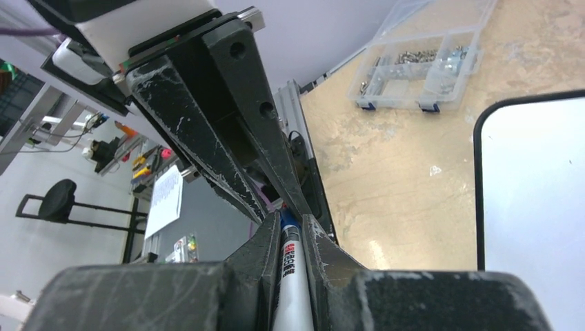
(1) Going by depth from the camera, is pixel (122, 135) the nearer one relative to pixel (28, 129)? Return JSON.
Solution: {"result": false}
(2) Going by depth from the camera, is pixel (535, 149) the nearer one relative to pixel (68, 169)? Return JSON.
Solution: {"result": true}
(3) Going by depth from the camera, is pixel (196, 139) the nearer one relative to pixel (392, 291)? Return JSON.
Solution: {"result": false}
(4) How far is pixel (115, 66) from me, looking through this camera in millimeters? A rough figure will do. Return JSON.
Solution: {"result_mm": 141}
